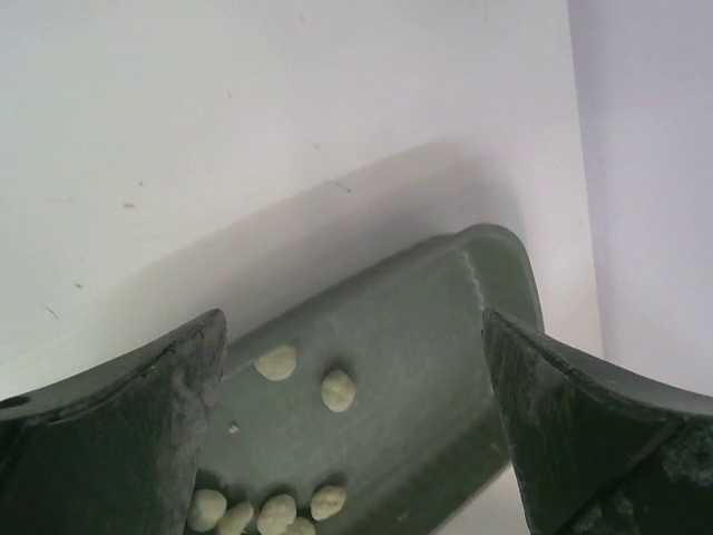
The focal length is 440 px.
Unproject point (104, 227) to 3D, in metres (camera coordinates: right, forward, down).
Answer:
(-0.158, 0.266, -0.025)

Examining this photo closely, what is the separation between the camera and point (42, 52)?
0.769 ft

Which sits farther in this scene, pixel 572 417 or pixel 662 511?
pixel 572 417

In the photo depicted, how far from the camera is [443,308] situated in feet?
1.386

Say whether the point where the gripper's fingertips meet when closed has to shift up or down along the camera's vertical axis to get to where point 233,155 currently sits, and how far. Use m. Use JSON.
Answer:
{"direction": "up", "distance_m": 0.096}

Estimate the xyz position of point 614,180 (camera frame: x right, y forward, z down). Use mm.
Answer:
(287, 485, -99)

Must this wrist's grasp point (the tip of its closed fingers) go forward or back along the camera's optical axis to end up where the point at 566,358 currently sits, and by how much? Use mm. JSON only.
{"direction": "back", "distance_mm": 50}

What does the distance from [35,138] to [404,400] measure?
1.158 ft

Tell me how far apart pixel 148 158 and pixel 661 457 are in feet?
0.949

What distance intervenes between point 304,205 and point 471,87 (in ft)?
0.632

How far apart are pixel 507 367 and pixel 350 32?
28.6 cm

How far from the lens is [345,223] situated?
35.1 cm

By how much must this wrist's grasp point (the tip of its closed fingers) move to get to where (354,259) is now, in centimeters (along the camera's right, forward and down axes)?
(-0.2, 21.3, -2.6)

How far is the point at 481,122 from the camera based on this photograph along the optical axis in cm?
40.3

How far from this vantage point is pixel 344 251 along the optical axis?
356 mm

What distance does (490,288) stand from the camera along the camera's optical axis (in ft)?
1.394

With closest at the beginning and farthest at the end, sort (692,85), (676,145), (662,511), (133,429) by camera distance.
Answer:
(662,511) → (133,429) → (692,85) → (676,145)

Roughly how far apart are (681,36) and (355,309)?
37.2cm

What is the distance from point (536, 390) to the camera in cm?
10.7

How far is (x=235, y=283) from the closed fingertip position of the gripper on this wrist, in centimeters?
18.8

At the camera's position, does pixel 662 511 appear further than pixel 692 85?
No

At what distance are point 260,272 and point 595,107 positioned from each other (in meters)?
0.400

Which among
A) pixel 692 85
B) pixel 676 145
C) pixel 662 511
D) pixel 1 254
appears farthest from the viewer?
pixel 676 145

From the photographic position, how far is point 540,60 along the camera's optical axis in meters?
0.426

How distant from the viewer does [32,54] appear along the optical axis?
0.763 feet

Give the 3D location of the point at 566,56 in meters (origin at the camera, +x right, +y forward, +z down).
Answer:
(0.214, 0.444, -0.219)

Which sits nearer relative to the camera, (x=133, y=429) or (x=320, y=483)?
(x=133, y=429)
